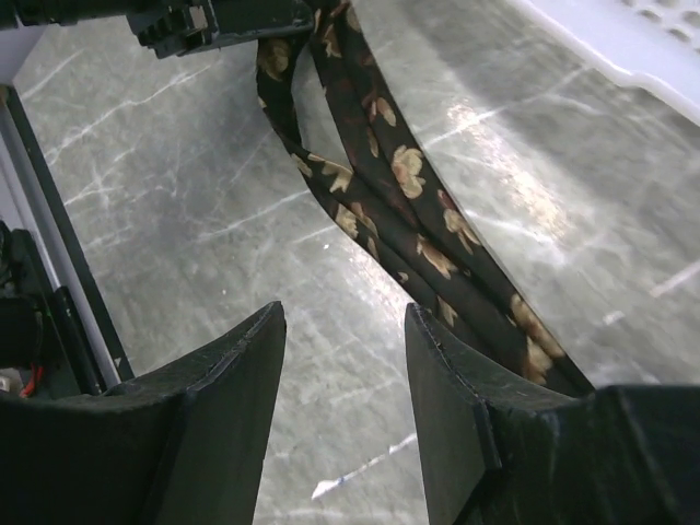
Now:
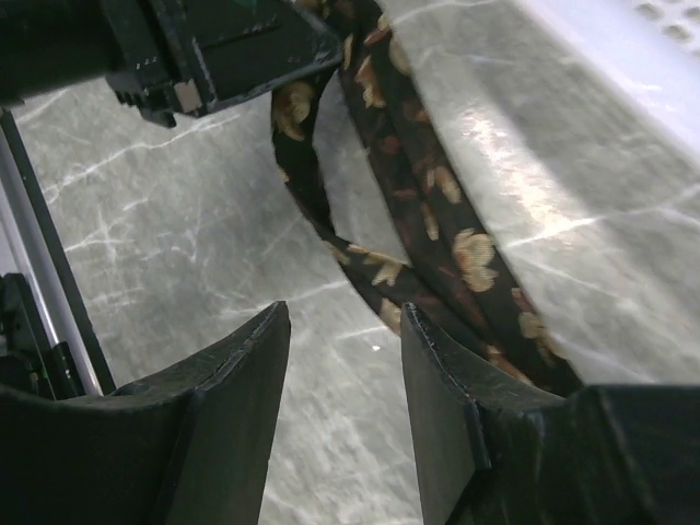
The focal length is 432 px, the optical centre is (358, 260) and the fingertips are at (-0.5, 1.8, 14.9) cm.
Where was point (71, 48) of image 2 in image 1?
out of view
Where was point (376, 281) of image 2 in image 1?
[333, 189]
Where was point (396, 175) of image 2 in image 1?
[347, 107]
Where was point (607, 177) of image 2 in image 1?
[505, 75]
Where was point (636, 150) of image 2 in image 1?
[525, 50]
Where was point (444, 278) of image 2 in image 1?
[384, 188]
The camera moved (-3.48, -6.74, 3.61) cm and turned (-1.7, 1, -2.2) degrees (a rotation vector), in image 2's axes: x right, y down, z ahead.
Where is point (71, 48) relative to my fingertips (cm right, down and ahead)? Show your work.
In image 1: out of view, so can't triangulate
Depth by eye ≈ 13.9 cm
Right of the camera ≈ -9.4 cm
Down from the camera ≈ -6.9 cm
Offset = (right, down, depth) − fingertips = (-9.4, -6.9, 13.9) − (-0.5, 1.8, 14.9) = (-8.9, -8.7, -1.0) cm
Would the fingertips close on that exact spot? no
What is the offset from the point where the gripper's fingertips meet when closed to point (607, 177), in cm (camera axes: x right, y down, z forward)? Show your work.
In image 1: (505, 75)
Lens distortion: small
With the camera's turn undone = (505, 75) rotated by (1.7, -1, 2.2) degrees = (506, 67)
Disparity in y = 67 − 177 = -110 px
Pixels from centre = 67 − 260 = -193 px
Depth = (focal length × move down − pixels from centre × move ahead) / disparity = (432 × (-6.74) − (-193) × 3.61) / (-110) = (-2911.68 − (-696.73)) / (-110) = -2214.95 / (-110) = 20.1 cm
Right of the camera = (x − centre x) × depth / focal length = (607 − 358) × 20.1 / 432 = 11.6 cm
Down from the camera = (y − centre y) × depth / focal length = (177 − 260) × 20.1 / 432 = -3.9 cm
Offset = (right, down, depth) − fingertips = (11.6, -3.9, 20.1) − (-0.5, 1.8, 14.9) = (12.1, -5.7, 5.2) cm
Would the fingertips close on that exact spot? no
